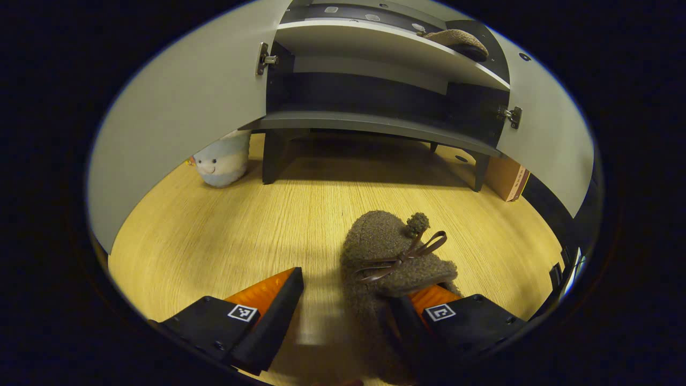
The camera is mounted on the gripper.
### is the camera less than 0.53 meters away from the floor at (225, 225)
yes

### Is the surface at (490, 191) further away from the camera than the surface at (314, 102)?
no

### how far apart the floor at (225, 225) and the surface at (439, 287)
0.281 meters

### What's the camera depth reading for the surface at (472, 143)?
0.266 meters

